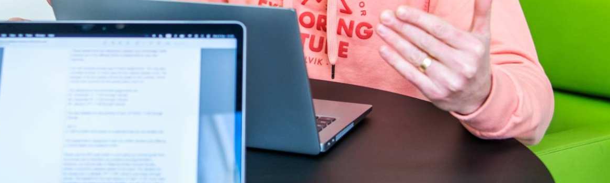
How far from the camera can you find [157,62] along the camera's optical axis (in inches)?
33.2

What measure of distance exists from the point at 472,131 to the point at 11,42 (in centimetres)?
62

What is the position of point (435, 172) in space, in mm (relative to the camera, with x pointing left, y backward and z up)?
(-153, -1017, -96)

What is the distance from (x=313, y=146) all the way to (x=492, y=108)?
0.77 ft

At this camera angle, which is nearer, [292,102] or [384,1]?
[292,102]

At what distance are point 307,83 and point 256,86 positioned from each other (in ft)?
0.21

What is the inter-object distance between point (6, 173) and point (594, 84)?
1.27 meters

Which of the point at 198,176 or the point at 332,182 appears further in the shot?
the point at 332,182

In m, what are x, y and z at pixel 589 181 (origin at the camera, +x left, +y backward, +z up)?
(-0.48, -1.49, -0.15)

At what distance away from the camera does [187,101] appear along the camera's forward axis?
83cm

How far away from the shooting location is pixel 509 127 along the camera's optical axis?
44.5 inches

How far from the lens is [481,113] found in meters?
1.09

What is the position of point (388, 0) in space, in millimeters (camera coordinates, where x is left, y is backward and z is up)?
(-147, -1532, 161)

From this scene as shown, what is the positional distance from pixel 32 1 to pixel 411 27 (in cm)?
204

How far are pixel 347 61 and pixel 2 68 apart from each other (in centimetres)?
82

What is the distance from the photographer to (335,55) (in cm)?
154

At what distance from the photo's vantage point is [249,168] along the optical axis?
102 cm

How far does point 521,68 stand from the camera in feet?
4.12

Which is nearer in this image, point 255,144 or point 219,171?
point 219,171

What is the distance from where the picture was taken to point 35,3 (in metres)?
2.76

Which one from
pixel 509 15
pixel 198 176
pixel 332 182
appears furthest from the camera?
pixel 509 15

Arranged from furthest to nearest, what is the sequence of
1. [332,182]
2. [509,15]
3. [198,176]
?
[509,15], [332,182], [198,176]

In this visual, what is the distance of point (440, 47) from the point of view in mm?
998
